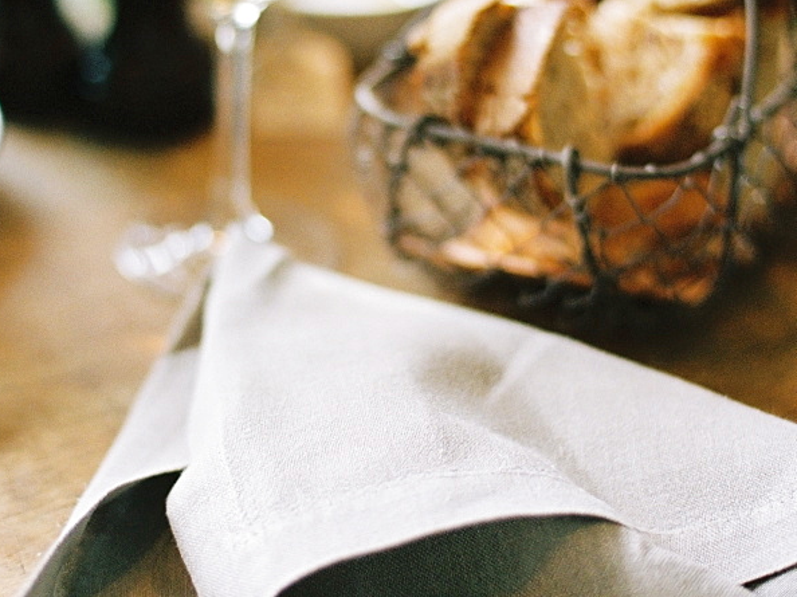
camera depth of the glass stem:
624 mm.
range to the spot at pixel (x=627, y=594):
454 mm.
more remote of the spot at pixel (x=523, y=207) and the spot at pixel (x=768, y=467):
The spot at pixel (x=523, y=207).
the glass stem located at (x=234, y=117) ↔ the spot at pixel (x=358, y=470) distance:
195 mm.
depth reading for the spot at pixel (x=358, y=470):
465 mm.
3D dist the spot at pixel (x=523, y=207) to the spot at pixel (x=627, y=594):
150 mm.
